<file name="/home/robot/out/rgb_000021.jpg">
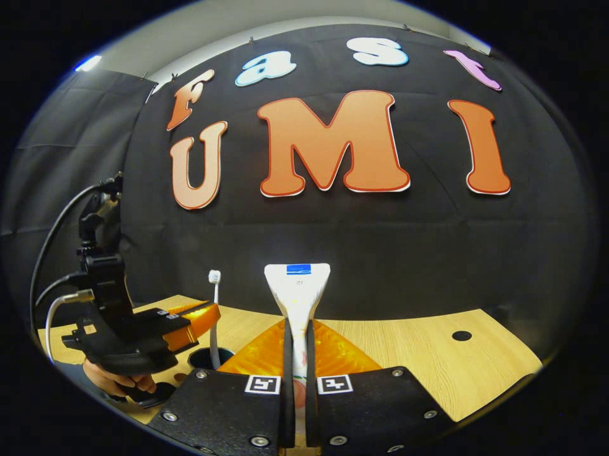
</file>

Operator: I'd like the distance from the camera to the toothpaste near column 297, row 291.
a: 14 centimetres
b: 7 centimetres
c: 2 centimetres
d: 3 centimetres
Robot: a
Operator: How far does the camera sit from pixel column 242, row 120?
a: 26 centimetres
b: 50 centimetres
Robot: b
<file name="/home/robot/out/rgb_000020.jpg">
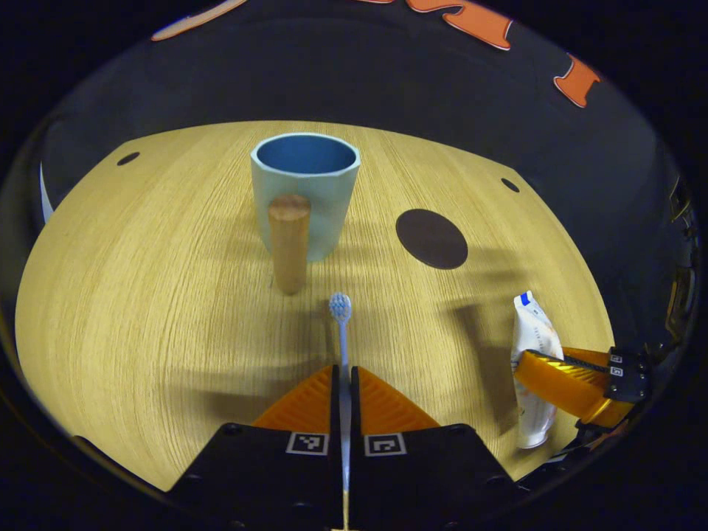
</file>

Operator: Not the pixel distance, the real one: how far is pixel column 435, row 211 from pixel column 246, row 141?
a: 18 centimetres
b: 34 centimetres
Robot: b
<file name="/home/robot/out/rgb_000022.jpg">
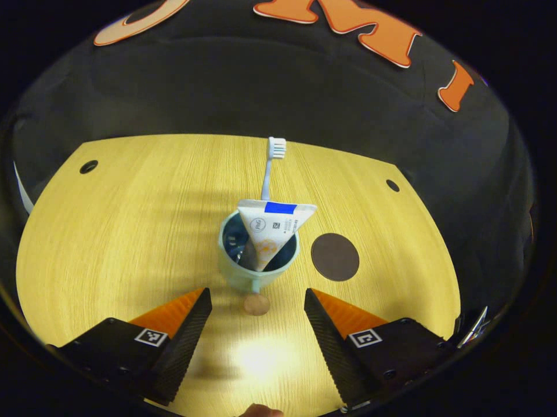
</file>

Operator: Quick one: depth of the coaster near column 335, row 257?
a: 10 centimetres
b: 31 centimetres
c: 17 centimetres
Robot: b
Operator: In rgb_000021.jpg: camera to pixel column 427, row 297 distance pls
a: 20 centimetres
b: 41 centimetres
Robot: b
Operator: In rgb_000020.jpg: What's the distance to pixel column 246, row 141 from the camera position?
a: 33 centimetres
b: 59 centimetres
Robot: a
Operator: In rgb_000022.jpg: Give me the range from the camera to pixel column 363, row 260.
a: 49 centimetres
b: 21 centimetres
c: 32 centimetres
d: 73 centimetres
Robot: c
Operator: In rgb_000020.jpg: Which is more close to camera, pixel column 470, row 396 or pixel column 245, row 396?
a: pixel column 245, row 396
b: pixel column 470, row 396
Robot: a
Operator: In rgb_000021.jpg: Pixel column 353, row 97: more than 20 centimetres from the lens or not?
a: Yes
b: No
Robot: a
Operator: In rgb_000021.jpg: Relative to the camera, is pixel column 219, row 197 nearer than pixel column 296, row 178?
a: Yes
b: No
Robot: b
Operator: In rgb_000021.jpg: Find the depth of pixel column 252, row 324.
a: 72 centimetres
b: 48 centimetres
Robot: b
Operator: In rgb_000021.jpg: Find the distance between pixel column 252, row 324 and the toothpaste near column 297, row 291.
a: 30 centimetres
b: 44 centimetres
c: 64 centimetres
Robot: b
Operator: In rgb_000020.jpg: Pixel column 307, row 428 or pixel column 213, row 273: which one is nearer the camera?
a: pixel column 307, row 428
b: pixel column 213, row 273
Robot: a
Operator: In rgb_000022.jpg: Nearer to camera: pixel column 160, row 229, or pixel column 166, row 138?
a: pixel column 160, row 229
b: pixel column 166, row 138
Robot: a
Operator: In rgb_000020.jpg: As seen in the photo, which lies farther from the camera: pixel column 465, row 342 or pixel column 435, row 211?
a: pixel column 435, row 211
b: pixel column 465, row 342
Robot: a
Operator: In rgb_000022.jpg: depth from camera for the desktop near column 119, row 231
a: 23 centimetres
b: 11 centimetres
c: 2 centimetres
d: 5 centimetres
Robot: a
